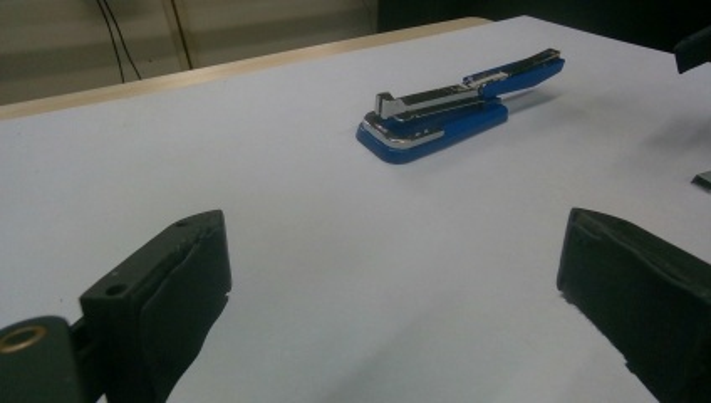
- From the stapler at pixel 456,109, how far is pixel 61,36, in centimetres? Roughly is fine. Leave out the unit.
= 128
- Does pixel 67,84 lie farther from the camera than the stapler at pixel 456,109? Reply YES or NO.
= YES
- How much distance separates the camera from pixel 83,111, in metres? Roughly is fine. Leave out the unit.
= 0.32
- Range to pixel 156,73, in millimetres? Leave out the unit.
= 1292
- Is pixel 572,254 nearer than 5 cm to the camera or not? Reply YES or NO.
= NO
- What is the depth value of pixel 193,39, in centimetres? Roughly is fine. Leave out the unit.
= 132
